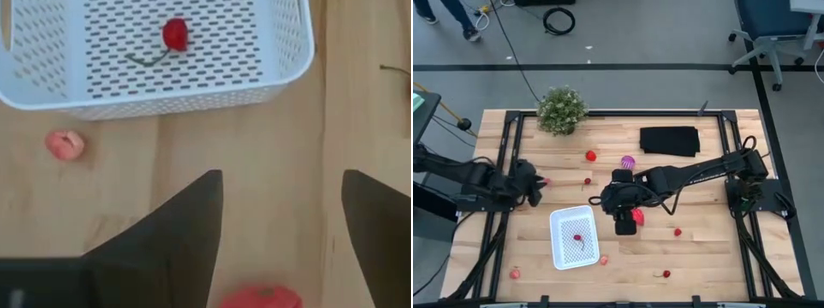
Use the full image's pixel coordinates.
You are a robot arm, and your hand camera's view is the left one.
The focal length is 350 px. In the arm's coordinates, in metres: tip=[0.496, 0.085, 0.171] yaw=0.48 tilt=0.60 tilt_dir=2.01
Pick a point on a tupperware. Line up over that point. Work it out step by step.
Tupperware: pixel (302, 33)
Spot straight below the gripper: (263, 195)
Gap right in the picture ~ 0.022 m
Gap up in the picture ~ 0.103 m
Picture right, in the arm's axes = (cos(yaw), sin(yaw)) = (cos(0.48), sin(0.48)) = (0.887, 0.462)
Picture up, in the arm's axes = (-sin(yaw), cos(yaw)) = (-0.462, 0.887)
Move = gap right * picture right + gap up * picture up = 0.022 * (0.887, 0.462) + 0.103 * (-0.462, 0.887) = (-0.028, 0.102) m
Goal = tip + move = (0.496, 0.085) + (-0.028, 0.102) = (0.468, 0.187) m
Distance to move = sqrt((-0.028)**2 + 0.102**2) = 0.106 m
Lined up before moving (within 0.02 m)? 0.106 >= 0.02, so no
